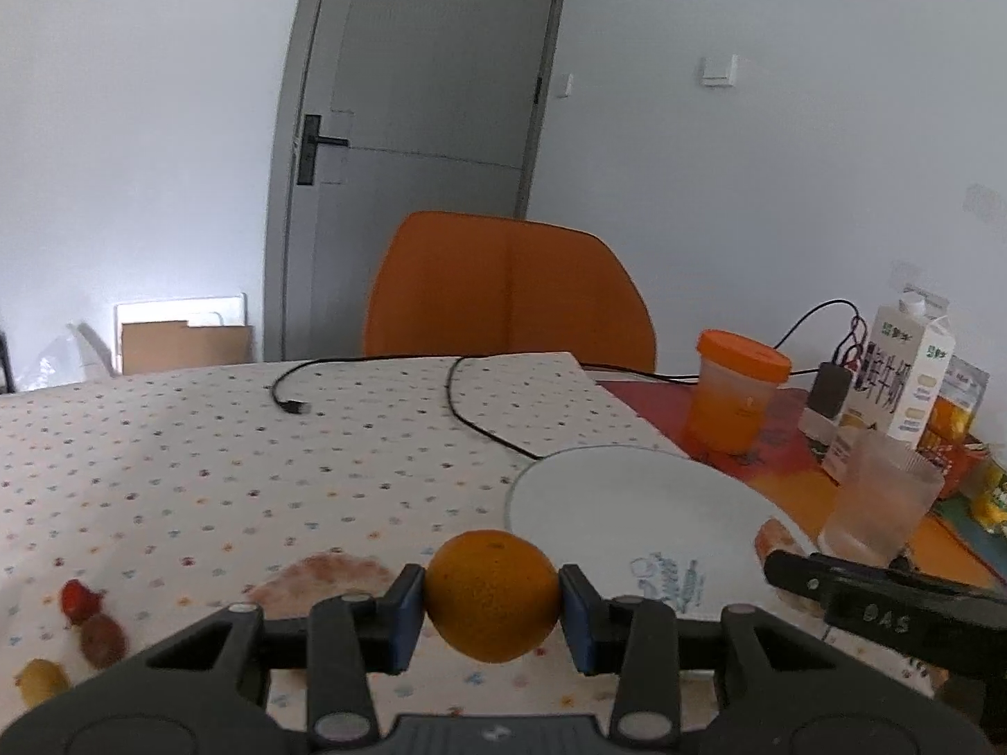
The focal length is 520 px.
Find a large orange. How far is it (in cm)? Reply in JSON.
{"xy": [493, 596], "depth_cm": 13.0}
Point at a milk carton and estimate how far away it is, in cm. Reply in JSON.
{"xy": [909, 348], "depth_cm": 37.5}
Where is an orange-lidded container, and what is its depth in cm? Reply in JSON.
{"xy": [743, 370], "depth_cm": 44.4}
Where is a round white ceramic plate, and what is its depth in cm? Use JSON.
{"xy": [651, 523], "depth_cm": 33.9}
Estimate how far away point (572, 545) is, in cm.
30.0
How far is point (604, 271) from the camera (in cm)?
80.4
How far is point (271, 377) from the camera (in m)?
0.468
